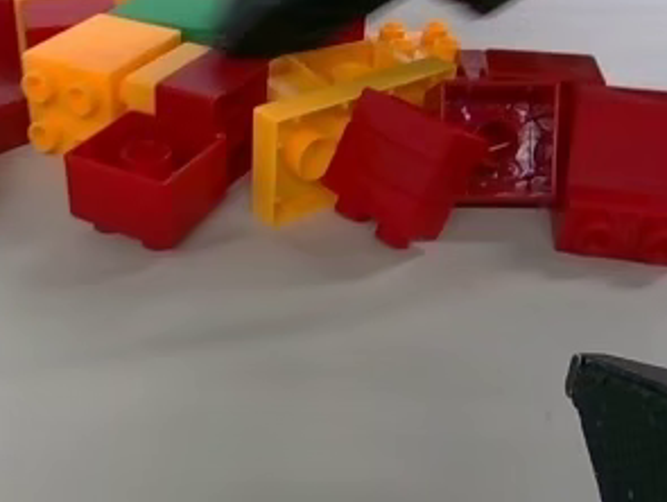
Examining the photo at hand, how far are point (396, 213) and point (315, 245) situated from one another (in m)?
0.02

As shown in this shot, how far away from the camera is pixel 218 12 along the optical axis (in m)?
0.28

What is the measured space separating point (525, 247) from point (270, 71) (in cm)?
8.6

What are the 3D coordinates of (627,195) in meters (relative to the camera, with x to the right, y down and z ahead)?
(0.075, -0.014, 0.245)

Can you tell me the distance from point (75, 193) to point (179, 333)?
0.05 meters

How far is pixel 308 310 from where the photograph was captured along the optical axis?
224 mm

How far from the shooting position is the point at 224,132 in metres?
0.25

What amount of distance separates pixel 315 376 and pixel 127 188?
0.07m

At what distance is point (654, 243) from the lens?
0.809ft

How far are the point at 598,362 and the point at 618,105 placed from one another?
0.540 ft

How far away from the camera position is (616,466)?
0.10m

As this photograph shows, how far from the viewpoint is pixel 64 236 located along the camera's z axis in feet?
0.78

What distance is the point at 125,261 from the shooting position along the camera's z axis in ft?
0.76

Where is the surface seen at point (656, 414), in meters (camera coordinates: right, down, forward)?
(0.031, 0.016, 0.089)

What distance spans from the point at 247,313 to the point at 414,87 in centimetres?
8.4

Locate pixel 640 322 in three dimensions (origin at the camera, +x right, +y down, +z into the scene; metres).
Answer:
(0.075, 0.018, 0.232)

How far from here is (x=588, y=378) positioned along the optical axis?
10.6cm

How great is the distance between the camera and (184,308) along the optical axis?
219 millimetres
